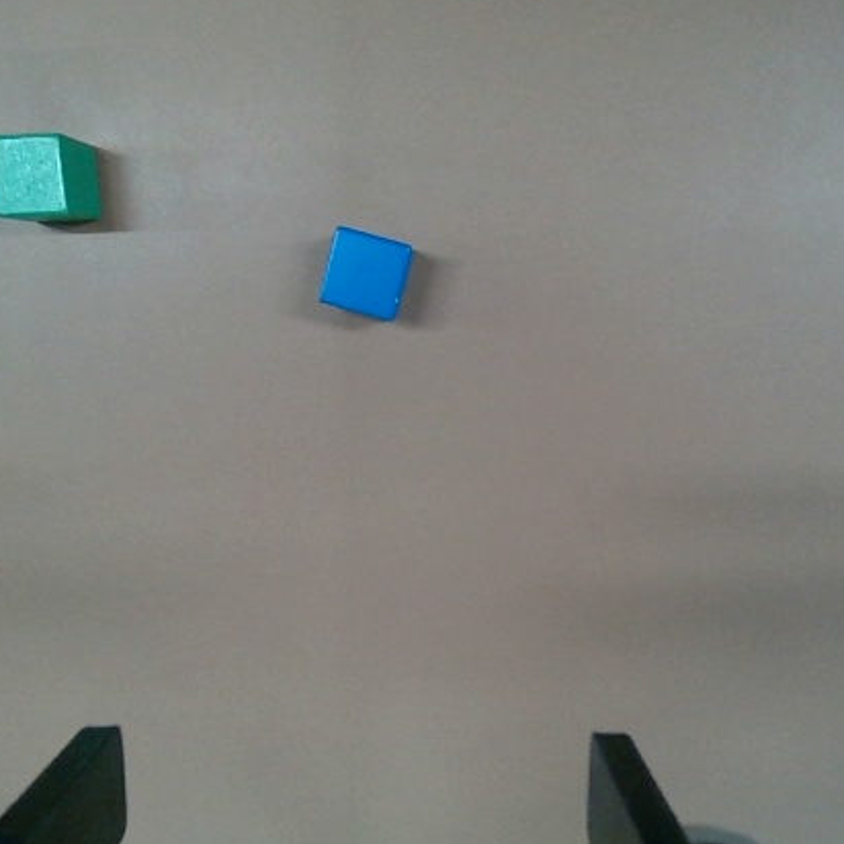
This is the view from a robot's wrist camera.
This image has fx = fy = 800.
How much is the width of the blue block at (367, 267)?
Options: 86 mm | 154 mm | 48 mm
48 mm
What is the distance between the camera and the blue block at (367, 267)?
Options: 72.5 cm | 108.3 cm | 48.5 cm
48.5 cm
